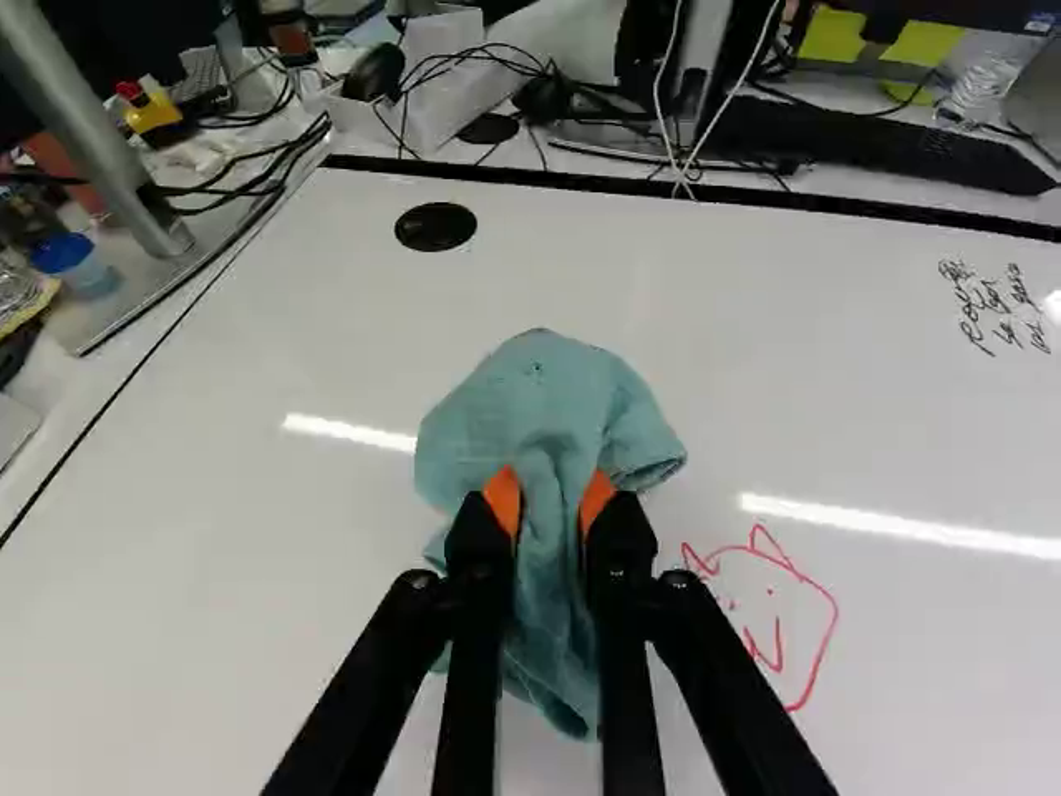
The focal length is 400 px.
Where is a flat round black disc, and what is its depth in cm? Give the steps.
Position in the image: (438, 226)
Edge pixels: (393, 228), (476, 228)
Size in pixels = 476 − 393 = 83 px
Real size ≈ 9.0 cm
Distance = focal length × real size / size in pixels = 400 × 9.0 / 83 = 43.4 cm
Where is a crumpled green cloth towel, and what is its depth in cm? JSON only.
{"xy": [541, 390], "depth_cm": 15.1}
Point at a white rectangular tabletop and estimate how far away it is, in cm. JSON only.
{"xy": [251, 548], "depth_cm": 24.7}
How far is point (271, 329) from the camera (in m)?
0.347
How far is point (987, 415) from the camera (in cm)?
30.4
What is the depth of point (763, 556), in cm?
24.7
